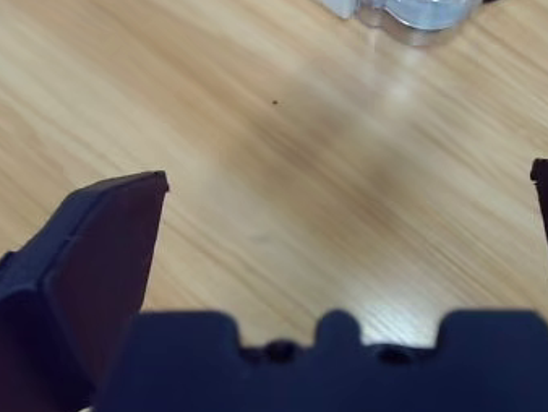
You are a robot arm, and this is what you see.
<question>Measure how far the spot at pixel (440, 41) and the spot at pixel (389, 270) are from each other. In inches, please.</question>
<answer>6.1in</answer>
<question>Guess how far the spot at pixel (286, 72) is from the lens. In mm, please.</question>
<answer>324mm</answer>
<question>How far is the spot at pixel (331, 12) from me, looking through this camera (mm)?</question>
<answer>325mm</answer>
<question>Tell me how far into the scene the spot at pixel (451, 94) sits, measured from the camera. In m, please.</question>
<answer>0.307m</answer>
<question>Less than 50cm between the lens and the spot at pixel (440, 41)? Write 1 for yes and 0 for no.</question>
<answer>1</answer>
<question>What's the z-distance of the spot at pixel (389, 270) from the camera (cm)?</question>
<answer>29.9cm</answer>
